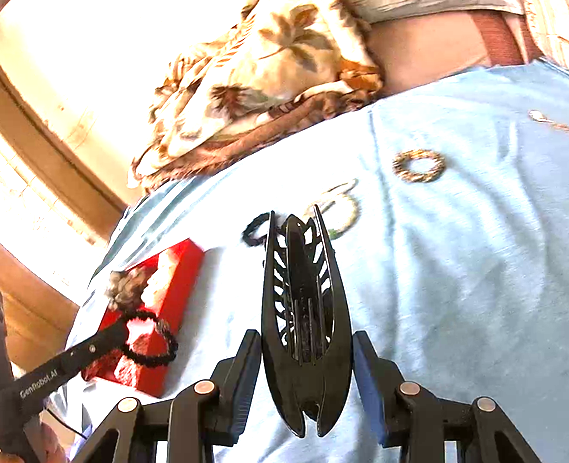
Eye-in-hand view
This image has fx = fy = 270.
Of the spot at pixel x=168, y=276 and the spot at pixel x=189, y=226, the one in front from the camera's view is the spot at pixel x=168, y=276.
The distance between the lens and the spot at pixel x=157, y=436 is 5.6 cm.
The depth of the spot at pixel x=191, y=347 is 27.5 cm.
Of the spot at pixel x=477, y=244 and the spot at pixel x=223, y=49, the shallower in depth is the spot at pixel x=477, y=244.
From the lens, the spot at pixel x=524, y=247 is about 14.1 cm away.
